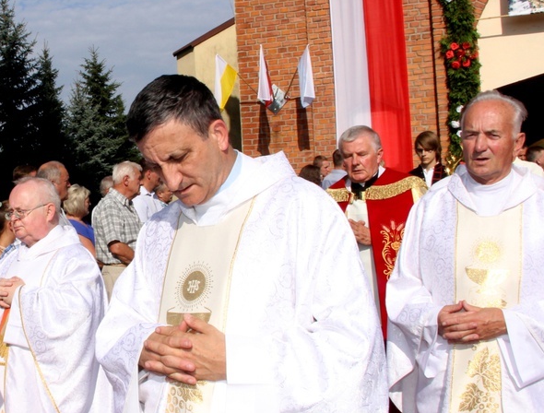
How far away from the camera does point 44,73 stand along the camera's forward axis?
2836 centimetres

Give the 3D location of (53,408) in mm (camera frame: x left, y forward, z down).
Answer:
(1341, 4707, 1239)

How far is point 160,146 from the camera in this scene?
8.26ft

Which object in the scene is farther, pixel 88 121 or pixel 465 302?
pixel 88 121

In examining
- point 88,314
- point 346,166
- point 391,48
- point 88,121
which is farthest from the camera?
point 88,121

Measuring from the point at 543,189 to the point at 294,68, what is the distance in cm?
714

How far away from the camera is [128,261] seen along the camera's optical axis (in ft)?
23.5

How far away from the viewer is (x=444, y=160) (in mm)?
9985

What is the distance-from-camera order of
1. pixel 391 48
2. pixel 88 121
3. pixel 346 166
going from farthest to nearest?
1. pixel 88 121
2. pixel 391 48
3. pixel 346 166

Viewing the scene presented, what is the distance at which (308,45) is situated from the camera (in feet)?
34.5

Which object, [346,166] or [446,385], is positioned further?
[346,166]

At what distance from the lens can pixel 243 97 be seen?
11.1m

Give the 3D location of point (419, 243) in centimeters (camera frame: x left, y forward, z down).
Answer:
(-78, 414, 20)

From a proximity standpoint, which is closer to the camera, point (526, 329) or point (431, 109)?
point (526, 329)

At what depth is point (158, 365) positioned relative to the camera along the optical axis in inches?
97.0

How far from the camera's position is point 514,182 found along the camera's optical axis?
398cm

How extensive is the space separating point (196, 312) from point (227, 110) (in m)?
13.5

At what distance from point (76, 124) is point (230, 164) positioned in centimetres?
2962

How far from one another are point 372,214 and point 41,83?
2320 cm

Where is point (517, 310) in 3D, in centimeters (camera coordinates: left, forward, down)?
(-115, 365, 49)

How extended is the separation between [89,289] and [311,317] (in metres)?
2.60

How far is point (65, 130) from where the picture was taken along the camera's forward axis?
30.1m

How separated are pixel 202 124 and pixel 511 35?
922cm
